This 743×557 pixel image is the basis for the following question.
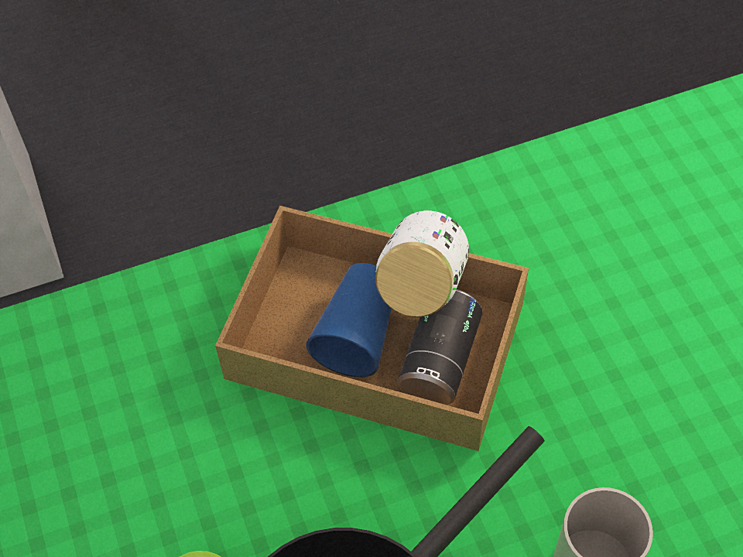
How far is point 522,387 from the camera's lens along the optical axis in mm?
1322

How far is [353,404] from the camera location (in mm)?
1283

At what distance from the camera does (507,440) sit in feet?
4.218

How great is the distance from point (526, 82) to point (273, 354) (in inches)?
64.92

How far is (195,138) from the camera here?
2.748 m

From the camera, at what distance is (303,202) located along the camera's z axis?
2.635 metres

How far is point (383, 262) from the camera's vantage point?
1230mm

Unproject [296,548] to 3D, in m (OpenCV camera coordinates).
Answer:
(-0.072, 0.258, 1.120)

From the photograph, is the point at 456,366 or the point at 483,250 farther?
the point at 483,250

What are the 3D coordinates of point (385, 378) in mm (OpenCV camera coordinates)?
(16, 114, 1329)

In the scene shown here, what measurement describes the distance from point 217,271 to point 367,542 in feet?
1.417

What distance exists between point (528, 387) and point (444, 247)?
20.6cm

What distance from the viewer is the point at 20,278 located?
8.137ft

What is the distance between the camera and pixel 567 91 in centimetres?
280.2

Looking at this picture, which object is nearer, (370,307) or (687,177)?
(370,307)

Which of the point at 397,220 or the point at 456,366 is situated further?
the point at 397,220

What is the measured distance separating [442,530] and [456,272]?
0.914 feet

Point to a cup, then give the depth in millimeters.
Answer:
[353,323], 1275 millimeters
